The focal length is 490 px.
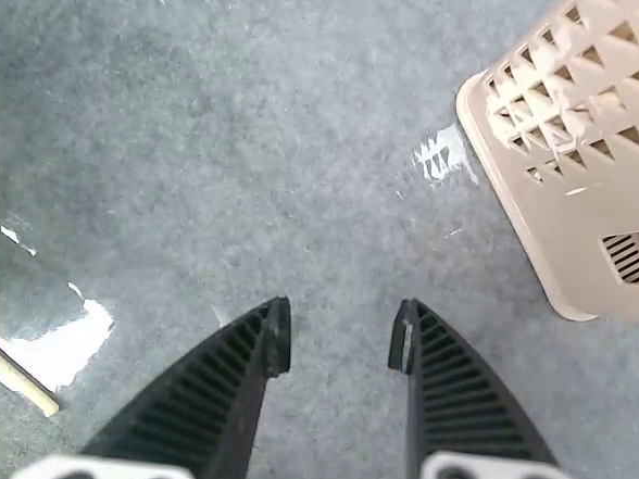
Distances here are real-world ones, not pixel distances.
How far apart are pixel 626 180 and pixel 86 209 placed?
232 millimetres

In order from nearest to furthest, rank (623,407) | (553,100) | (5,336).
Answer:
(553,100) < (5,336) < (623,407)

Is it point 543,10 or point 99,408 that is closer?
point 99,408

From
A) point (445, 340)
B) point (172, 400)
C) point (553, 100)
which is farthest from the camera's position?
point (553, 100)

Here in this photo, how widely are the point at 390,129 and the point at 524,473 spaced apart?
0.208m

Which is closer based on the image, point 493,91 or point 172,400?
point 172,400

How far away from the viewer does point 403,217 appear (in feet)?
0.842

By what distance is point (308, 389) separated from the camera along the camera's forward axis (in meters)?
0.243

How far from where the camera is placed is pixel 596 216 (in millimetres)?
202

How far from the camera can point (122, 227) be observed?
0.783ft

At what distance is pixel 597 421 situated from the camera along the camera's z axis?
26.0 centimetres

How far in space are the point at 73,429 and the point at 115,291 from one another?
65mm

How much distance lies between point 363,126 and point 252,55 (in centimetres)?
6.8

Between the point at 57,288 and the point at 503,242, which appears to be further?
the point at 503,242

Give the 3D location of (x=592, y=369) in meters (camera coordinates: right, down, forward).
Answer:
(0.147, 0.070, 0.262)

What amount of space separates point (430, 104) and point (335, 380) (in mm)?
154

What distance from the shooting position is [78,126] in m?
0.240

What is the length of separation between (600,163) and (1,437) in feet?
0.922

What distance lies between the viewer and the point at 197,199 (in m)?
0.244

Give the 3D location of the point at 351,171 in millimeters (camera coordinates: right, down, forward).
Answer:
(17, -36, 255)

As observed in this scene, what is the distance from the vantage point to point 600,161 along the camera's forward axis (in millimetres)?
186

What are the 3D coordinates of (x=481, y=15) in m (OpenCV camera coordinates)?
(0.091, -0.125, 0.272)

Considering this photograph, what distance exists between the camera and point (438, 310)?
255mm
